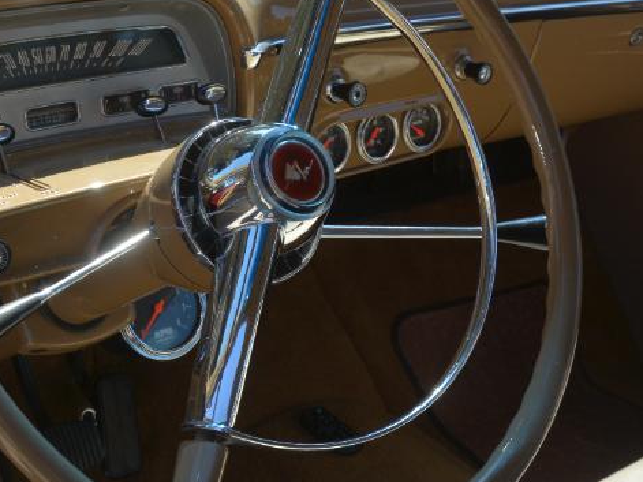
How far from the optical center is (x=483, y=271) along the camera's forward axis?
4.68ft

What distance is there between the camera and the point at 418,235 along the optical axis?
147cm

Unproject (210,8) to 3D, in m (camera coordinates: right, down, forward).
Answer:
(-0.17, -0.35, 1.76)

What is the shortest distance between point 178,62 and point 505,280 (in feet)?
4.82

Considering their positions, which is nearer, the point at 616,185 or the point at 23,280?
the point at 23,280

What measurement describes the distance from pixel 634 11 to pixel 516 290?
2.91 ft

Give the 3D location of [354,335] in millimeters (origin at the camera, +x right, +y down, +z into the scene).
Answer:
(76, 220, 2775)

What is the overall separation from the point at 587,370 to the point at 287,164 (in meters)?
1.96

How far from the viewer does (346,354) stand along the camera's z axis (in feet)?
8.98

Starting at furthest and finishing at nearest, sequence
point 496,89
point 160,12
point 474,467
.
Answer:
point 474,467 → point 496,89 → point 160,12

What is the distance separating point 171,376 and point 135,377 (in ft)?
0.25

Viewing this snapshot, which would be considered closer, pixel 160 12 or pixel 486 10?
pixel 486 10

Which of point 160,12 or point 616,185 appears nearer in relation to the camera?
point 160,12

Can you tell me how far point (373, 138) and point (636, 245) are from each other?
122cm

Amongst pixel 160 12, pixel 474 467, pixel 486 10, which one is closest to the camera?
pixel 486 10

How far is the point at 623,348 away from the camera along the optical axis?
3.02 m

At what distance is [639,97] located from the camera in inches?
101

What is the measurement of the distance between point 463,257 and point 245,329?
189 cm

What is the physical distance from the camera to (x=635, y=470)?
1.60m

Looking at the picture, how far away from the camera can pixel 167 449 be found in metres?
2.37

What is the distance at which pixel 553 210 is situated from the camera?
4.58 ft

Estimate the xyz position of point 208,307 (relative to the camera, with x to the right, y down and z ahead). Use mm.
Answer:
(-116, 68, 1200)

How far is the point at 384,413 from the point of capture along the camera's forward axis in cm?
269
